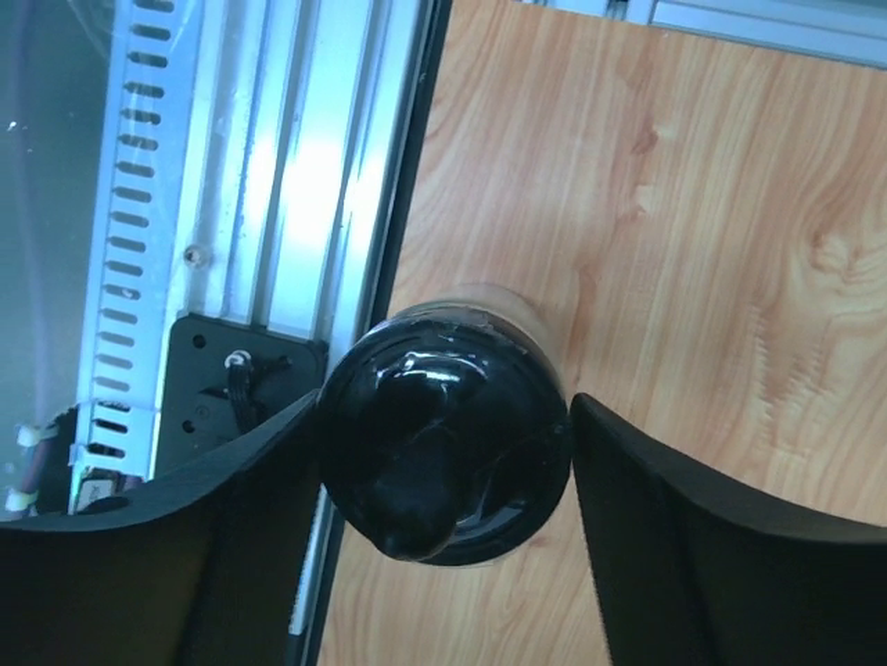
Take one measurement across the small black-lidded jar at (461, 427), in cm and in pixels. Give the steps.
True span ≈ 5.7 cm
Endpoints: (321, 464), (564, 400)
Span in the image = √((564 - 321)² + (464 - 400)²) = 251 px
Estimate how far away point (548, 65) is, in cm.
21.3
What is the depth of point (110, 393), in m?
0.256
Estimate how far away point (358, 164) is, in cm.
22.7
